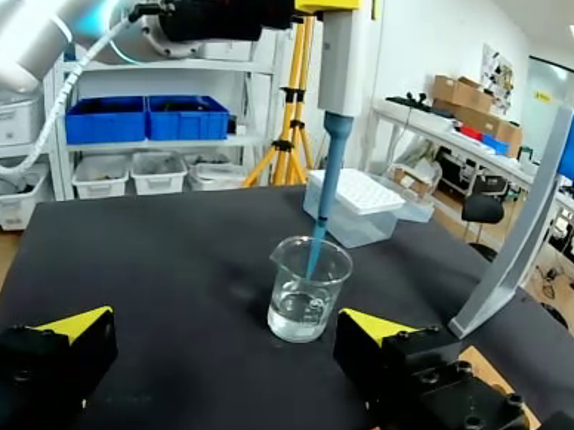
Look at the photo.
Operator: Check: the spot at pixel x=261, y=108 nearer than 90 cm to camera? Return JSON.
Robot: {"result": false}
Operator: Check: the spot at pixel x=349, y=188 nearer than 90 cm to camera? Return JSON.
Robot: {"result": true}
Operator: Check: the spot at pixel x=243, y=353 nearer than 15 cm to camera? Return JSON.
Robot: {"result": false}
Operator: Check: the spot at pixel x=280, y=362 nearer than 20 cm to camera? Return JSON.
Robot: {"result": false}
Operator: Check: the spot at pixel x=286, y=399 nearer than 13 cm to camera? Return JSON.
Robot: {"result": false}
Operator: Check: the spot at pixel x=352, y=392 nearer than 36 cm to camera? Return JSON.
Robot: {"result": true}
